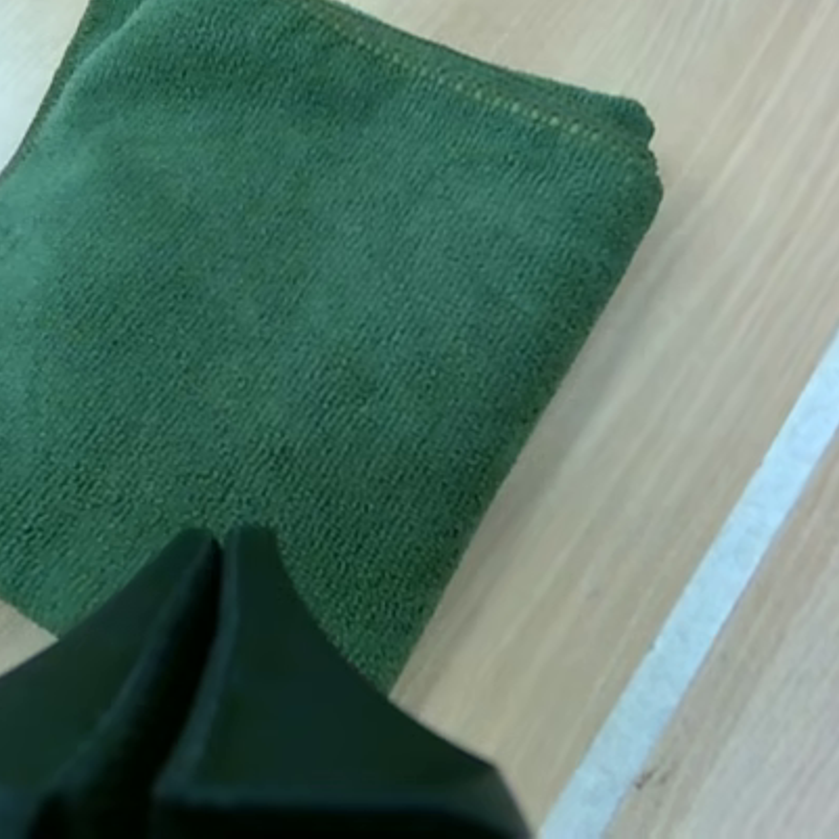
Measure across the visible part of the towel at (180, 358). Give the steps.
True size ≈ 19.8 cm
Edges: (34, 620), (371, 19)
Size in pixels = √((371 − 34)² + (620 − 19)²) = 689 px
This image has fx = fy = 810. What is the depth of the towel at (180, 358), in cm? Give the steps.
Depth = focal length × true size / size in pixels = 810 × 19.8 / 689 = 23.3 cm
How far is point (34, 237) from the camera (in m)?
0.234
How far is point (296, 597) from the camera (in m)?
0.094
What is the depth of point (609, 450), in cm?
22.4
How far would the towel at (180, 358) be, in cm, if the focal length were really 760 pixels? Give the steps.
Depth = focal length × true size / size in pixels = 760 × 19.8 / 689 = 21.8 cm
